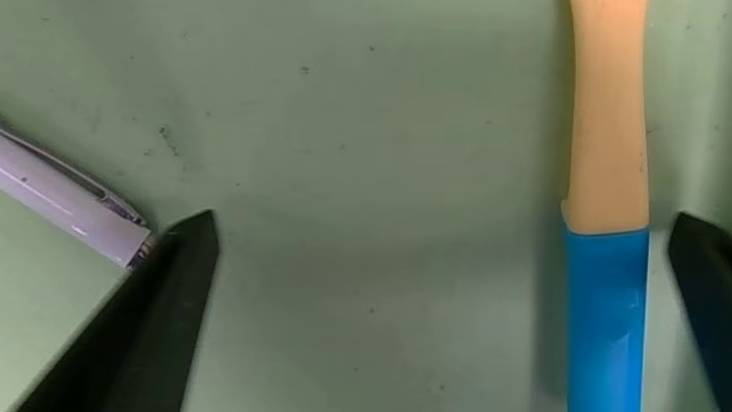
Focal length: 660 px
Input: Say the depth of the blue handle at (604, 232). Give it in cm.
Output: Roughly 11.6 centimetres.
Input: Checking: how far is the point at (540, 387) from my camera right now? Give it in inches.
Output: Roughly 5.9 inches.
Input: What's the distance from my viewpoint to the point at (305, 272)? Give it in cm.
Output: Roughly 14.0 centimetres.
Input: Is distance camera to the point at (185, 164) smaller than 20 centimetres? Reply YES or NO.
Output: YES.
